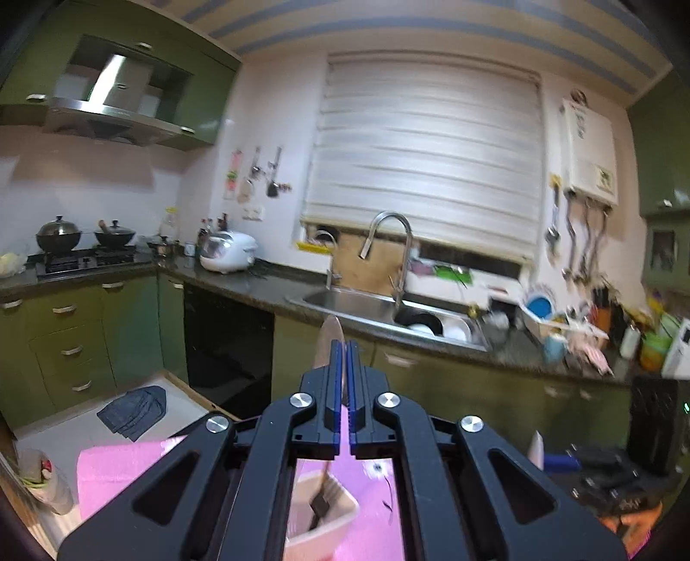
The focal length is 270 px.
Of the spot at 164,189 and the spot at 167,280, the one farther from the camera is the spot at 164,189.
The spot at 220,284 sits 1.15 m from the camera.
The distance between the lens and the spot at 358,278 is 1.42 m.
The camera depth at the spot at 369,90 is 1.37 m.
From the lens, the spot at 371,275 is about 1.41 m away.
The spot at 399,158 is at a depth of 1.38 m.
